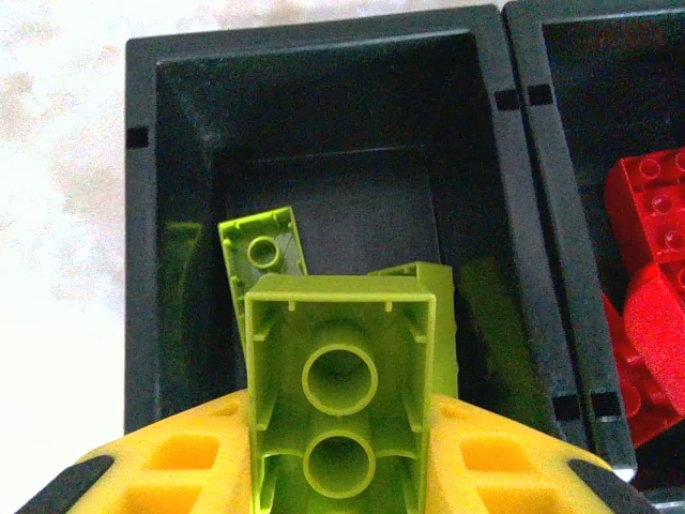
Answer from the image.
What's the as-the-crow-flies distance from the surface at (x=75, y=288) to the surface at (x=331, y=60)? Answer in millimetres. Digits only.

157

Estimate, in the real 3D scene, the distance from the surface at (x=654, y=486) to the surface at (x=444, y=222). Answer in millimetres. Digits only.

120

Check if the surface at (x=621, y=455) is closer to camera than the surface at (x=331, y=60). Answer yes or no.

Yes

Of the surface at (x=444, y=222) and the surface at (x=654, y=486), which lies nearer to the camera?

surface at (x=654, y=486)

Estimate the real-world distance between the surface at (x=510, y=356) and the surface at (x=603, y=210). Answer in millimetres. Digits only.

112

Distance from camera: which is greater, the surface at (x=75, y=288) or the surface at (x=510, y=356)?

surface at (x=75, y=288)

